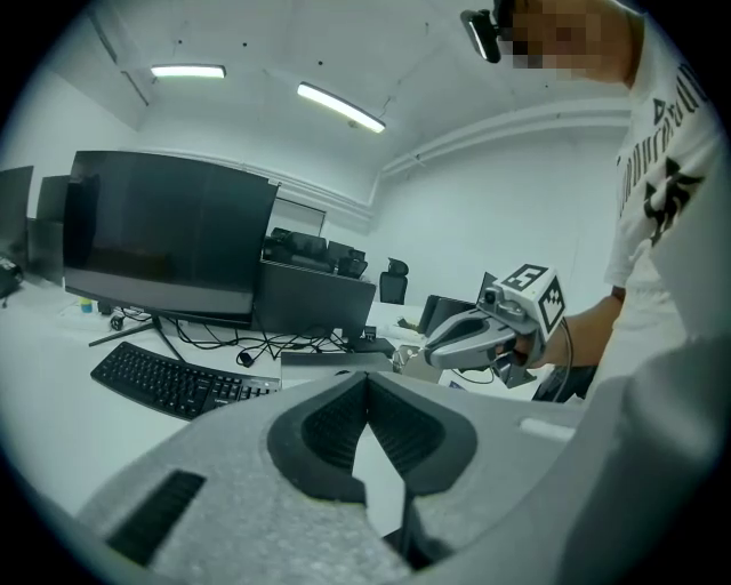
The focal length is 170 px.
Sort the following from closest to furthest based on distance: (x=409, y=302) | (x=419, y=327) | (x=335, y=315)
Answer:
(x=335, y=315)
(x=419, y=327)
(x=409, y=302)

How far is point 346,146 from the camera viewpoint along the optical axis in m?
2.735

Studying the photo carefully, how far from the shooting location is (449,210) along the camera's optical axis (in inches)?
81.78

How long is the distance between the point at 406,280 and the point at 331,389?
1.963 metres

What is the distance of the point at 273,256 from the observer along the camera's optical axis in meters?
1.246

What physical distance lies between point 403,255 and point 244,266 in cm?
260.9

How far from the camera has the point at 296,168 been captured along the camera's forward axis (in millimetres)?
2552

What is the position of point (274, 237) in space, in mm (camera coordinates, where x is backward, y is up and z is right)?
(-2256, 751, -1302)

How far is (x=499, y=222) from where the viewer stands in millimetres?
1505

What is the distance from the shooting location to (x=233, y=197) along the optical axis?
0.934 feet

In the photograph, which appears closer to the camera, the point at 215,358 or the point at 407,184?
the point at 215,358

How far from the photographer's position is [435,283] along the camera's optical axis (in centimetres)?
215.5

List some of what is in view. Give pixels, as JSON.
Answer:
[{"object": "clip", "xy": [407, 354]}]

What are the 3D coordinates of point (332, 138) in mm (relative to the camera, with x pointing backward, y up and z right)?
(-2593, 2818, -607)

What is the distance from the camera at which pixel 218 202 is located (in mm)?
273

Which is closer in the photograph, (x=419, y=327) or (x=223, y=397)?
(x=223, y=397)

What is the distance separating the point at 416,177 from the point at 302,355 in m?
3.296

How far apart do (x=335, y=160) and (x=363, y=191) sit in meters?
0.804
